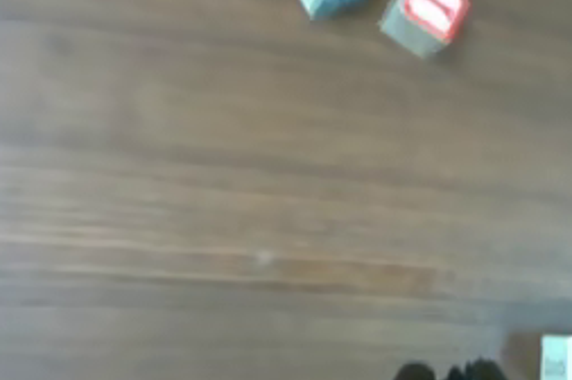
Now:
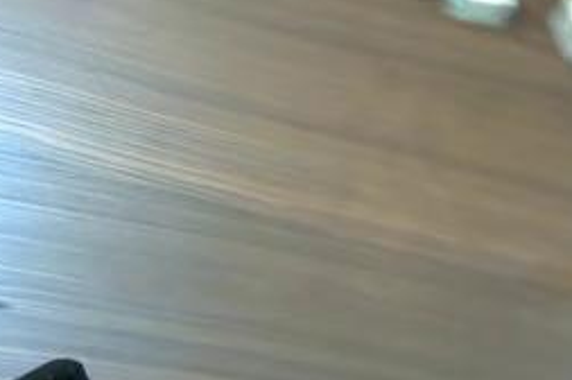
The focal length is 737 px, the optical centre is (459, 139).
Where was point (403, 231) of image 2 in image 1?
[100, 250]
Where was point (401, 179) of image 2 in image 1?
[91, 184]
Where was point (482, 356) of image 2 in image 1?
out of view
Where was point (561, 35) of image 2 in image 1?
out of view
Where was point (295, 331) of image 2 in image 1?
out of view
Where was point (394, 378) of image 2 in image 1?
out of view
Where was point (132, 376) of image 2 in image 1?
out of view
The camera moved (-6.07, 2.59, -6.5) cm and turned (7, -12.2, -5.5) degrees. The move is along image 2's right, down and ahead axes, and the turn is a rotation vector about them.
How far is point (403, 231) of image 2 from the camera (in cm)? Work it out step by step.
In image 1: (100, 250)
Lens distortion: small
Corrected for the turn = (100, 250) rotated by (-7, 12.2, 5.5) degrees = (260, 306)
Disparity in x = 260 - 403 = -143 px
Pixels from centre = 260 - 459 = -199 px
Depth = (focal length * move right - pixels from centre * move ahead) / disparity = (737 * (-6.07) - (-199) * (-6.5)) / (-143) = (-4473.59 - 1293.5) / (-143) = -5767.09 / (-143) = 40.3 cm
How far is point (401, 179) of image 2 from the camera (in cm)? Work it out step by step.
In image 1: (91, 184)
Lens distortion: small
Corrected for the turn = (91, 184) rotated by (-7, 12.2, 5.5) degrees = (261, 242)
Disparity in x = 261 - 401 = -140 px
Pixels from centre = 261 - 459 = -198 px
Depth = (focal length * move right - pixels from centre * move ahead) / disparity = (737 * (-6.07) - (-198) * (-6.5)) / (-140) = (-4473.59 - 1287) / (-140) = -5760.59 / (-140) = 41.1 cm
